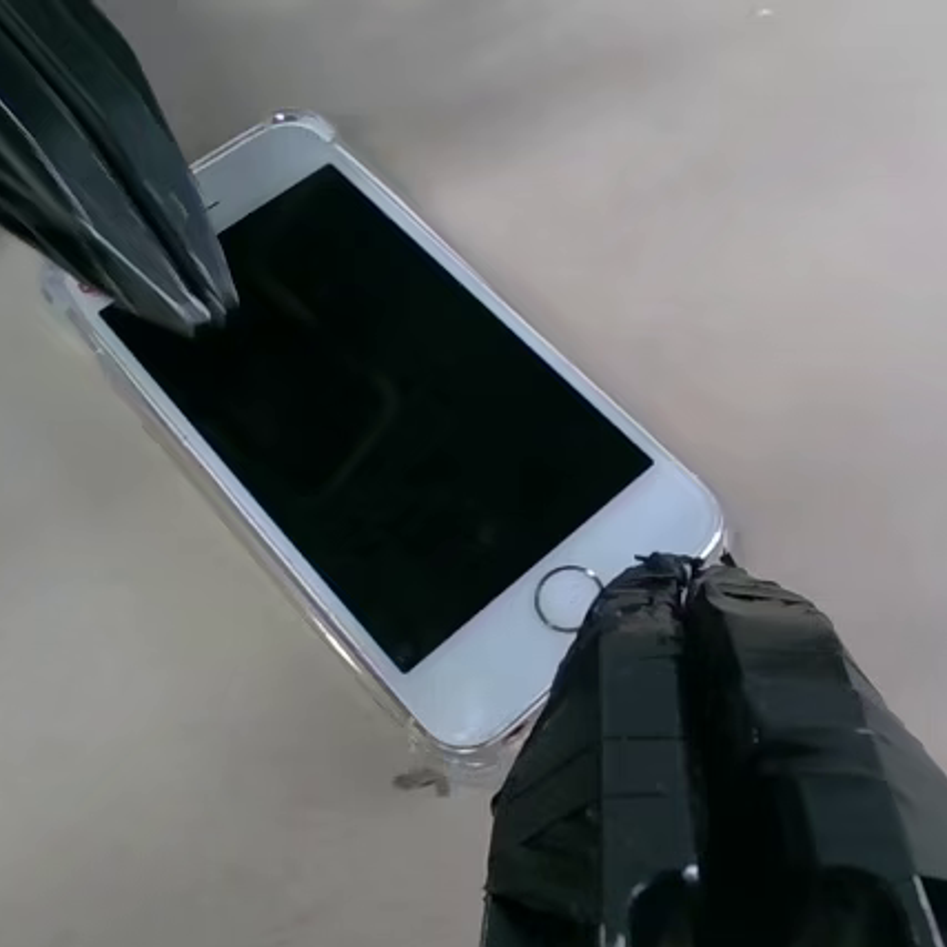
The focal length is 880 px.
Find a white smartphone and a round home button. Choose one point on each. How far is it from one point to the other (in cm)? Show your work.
White smartphone: pixel (418, 464), depth ≈ 14.0 cm
Round home button: pixel (566, 593), depth ≈ 13.1 cm
Gap in the image plane ≈ 3.1 cm
Depth gap = 14.0 − 13.1 = 0.9 cm
Straight-line distance = √(gap in the image plane² + depth gap²) = √(3.1² + 0.9²) = 3.2 cm
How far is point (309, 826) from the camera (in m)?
0.123
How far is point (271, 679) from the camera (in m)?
0.131
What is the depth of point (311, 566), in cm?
13.4
